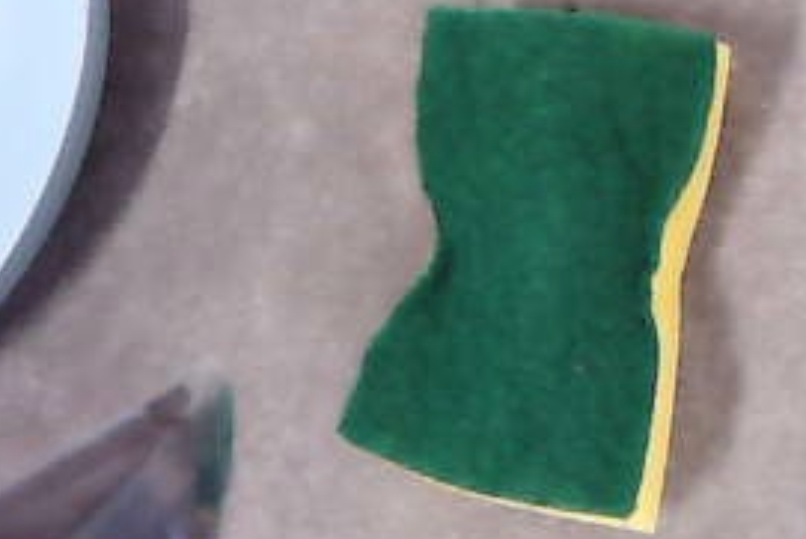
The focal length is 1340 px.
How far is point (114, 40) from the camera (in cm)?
36.5
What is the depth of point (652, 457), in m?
0.27
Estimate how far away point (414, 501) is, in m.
0.31
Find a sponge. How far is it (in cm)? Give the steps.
Position in the image: (566, 436)
Edge pixels: (493, 497), (596, 14)
Size in pixels = √((596 − 493)² + (497 − 14)²) = 494 px
True size ≈ 10.0 cm
Distance from the camera = focal length × true size / size in pixels = 1340 × 10.0 / 494 = 27.1 cm
